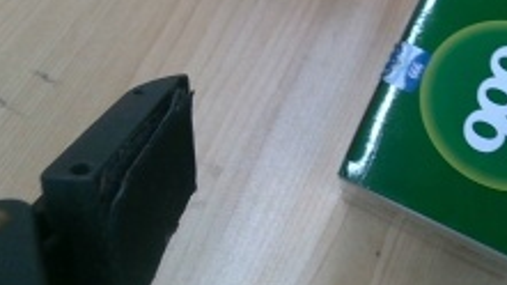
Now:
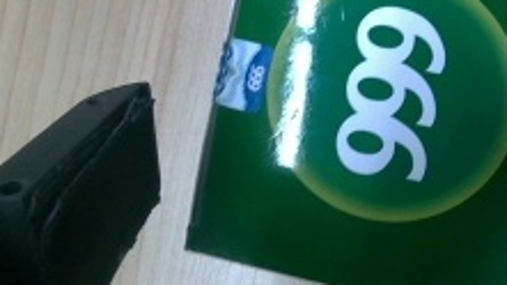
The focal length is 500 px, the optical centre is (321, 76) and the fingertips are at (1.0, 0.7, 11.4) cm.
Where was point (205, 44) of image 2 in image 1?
[326, 67]
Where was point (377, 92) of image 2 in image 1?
[498, 99]
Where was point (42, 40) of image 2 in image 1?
[199, 33]
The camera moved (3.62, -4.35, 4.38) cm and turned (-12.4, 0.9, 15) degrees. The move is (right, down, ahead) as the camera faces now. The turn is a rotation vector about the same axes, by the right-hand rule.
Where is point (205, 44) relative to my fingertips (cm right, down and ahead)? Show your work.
Match in image 1: (326, 67)
Lens distortion: small
Without the rotation = (326, 67) rotated by (12.4, -0.9, -15) degrees = (301, -42)
Shift in x = 301 − 205 = 96 px
Pixels from centre = 301 − 321 = -20 px
Depth = (focal length × move right − pixels from centre × move ahead) / shift = (500 × 3.62 − (-20) × 4.38) / 96 = (1810 − (-87.6)) / 96 = 1897.6 / 96 = 19.8 cm
Right of the camera = (x − centre x) × depth / focal length = (205 − 321) × 19.8 / 500 = -4.6 cm
Down from the camera = (y − centre y) × depth / focal length = (44 − 76) × 19.8 / 500 = -1.3 cm
Offset = (right, down, depth) − fingertips = (-4.6, -1.3, 19.8) − (1.0, 0.7, 11.4) = (-5.6, -2.0, 8.4) cm
Between the fingers? no
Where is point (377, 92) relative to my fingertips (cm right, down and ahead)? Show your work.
Match in image 1: (498, 99)
Lens distortion: small
Without the rotation = (498, 99) rotated by (12.4, -0.9, -15) degrees = (479, -56)
Shift in y = -56 − 92 = -148 px
Pixels from centre = -56 − 76 = -132 px
Depth = (focal length × move down − pixels from centre × move ahead) / shift = (500 × (-4.35) − (-132) × 4.38) / (-148) = (-2175 − (-578.16)) / (-148) = -1596.84 / (-148) = 10.8 cm
Right of the camera = (x − centre x) × depth / focal length = (377 − 321) × 10.8 / 500 = 1.2 cm
Down from the camera = (y − centre y) × depth / focal length = (92 − 76) × 10.8 / 500 = 0.3 cm
Offset = (right, down, depth) − fingertips = (1.2, 0.3, 10.8) − (1.0, 0.7, 11.4) = (0.2, -0.4, -0.6) cm
Between the fingers? yes
